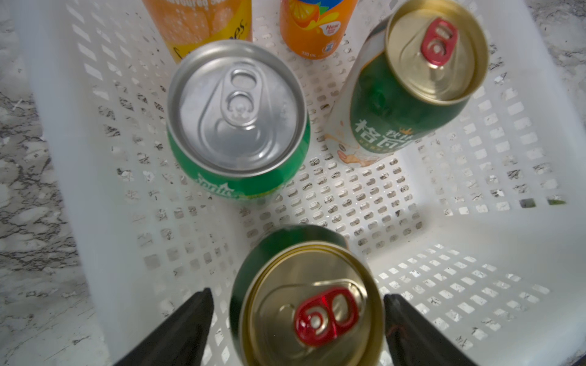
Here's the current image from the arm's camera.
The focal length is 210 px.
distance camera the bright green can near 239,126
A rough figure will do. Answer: 8 cm
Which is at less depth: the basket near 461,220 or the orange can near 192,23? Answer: The orange can
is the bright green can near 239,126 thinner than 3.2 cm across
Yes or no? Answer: No
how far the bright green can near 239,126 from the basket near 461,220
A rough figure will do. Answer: 22 cm
